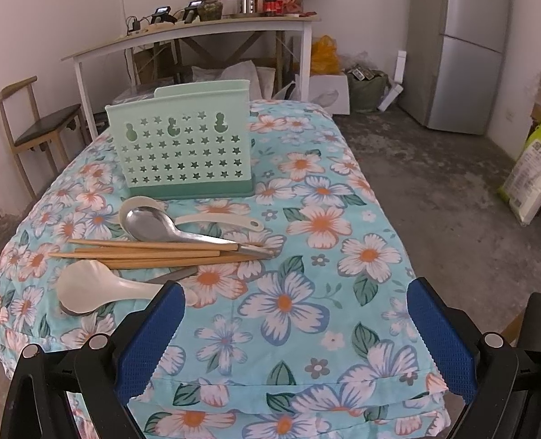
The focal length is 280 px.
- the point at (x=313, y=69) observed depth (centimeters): 169
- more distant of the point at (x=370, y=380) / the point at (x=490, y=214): point at (x=490, y=214)
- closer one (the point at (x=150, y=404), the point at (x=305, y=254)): point at (x=150, y=404)
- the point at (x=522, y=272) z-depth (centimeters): 76
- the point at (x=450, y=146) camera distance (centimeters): 155
